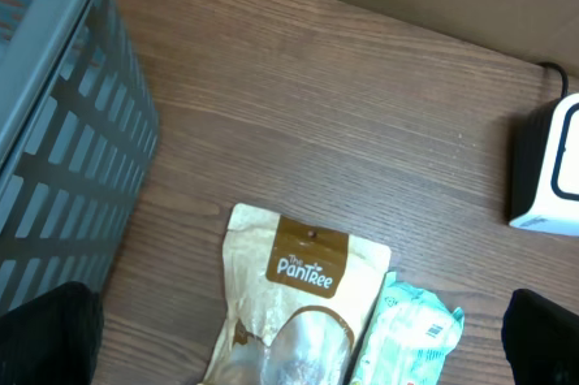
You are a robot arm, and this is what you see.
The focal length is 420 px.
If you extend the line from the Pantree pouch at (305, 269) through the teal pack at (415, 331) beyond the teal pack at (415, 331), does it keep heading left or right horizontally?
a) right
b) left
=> a) right
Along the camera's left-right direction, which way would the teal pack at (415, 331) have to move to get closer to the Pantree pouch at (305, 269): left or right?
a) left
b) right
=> a) left
